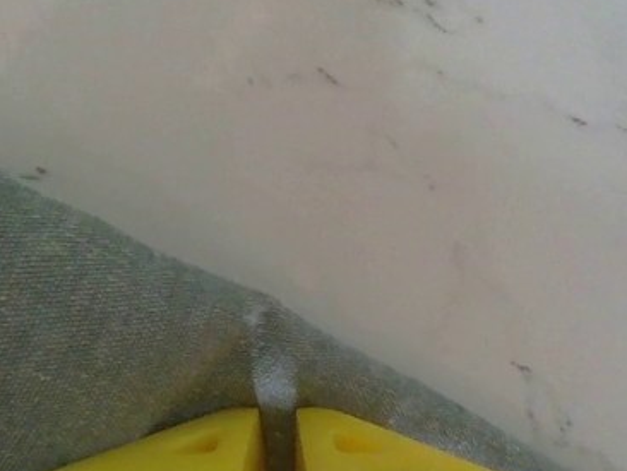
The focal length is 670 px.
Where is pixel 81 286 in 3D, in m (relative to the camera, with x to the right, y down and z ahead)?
(-0.028, 0.006, 0.079)

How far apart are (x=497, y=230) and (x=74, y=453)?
0.217 ft

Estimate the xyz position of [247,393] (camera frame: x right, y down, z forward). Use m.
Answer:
(-0.009, 0.020, 0.086)

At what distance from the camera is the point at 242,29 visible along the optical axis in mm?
88

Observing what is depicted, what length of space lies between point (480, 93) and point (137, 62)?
0.048m

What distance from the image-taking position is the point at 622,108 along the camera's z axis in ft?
0.345

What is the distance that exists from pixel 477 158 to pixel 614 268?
3.0 centimetres

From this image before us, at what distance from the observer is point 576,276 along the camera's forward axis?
4.17 inches

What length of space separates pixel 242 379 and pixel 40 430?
2.5cm

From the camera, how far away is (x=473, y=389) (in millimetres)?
103

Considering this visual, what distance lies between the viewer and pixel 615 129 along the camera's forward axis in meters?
0.105

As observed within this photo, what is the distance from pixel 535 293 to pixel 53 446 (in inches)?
2.82

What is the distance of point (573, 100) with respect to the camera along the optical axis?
10.3 centimetres

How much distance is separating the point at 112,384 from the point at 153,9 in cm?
4.7

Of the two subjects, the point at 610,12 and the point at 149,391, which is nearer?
the point at 149,391

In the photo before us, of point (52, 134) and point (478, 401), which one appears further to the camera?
point (478, 401)

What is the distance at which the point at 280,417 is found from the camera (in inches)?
3.43

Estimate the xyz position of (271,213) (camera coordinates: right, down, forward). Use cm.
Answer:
(-0.6, -0.3, 9.1)

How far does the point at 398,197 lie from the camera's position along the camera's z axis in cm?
9.6

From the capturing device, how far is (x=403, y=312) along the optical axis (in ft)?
0.323
